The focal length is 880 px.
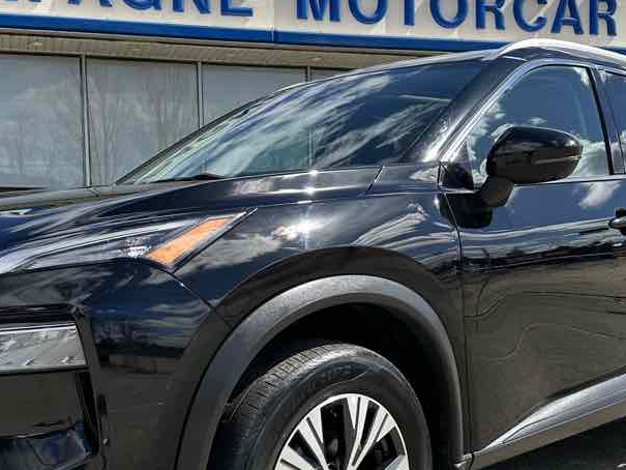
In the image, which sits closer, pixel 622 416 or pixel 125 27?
pixel 622 416

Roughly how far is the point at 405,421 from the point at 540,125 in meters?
1.37

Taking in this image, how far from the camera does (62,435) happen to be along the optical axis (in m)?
1.99

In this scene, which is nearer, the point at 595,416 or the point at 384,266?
the point at 384,266

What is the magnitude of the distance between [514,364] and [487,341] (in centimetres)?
18

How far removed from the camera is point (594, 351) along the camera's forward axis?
10.8ft

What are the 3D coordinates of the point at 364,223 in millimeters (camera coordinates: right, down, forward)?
(147, -32, 2546)

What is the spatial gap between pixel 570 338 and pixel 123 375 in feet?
5.83

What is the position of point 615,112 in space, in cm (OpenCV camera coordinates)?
(126, -51, 379)

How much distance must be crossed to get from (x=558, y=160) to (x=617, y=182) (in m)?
0.87

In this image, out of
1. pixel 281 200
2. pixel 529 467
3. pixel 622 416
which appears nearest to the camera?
pixel 281 200

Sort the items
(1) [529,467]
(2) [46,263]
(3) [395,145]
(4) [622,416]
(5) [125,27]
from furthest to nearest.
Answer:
1. (5) [125,27]
2. (1) [529,467]
3. (4) [622,416]
4. (3) [395,145]
5. (2) [46,263]

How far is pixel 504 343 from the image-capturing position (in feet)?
9.47

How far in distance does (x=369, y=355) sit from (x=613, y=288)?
130cm

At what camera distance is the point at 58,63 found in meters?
12.9

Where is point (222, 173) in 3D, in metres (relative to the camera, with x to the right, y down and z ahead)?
(-0.33, -0.23, 3.27)

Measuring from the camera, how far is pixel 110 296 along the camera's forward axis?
2.03 meters

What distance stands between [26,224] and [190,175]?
3.84 ft

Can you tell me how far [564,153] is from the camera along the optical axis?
109 inches

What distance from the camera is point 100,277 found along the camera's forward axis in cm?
205

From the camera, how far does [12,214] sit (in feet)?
7.71

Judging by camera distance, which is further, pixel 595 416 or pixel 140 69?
pixel 140 69

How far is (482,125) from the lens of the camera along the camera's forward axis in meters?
3.09
